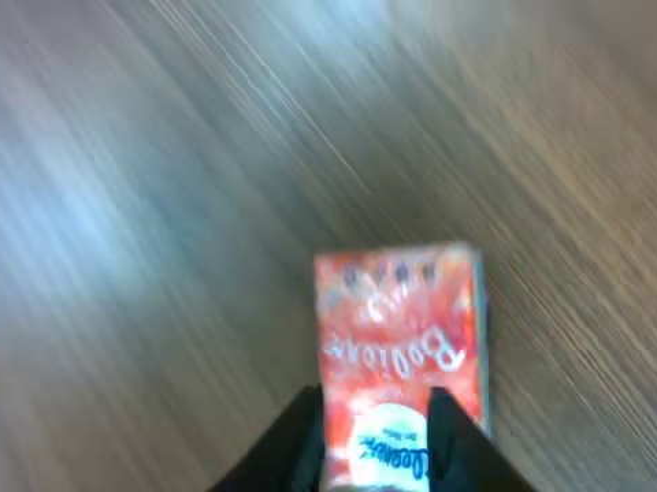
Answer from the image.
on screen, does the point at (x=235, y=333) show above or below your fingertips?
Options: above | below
above
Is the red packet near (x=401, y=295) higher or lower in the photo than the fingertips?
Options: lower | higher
higher
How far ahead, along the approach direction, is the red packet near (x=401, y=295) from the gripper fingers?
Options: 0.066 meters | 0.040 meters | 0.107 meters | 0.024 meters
0.040 meters
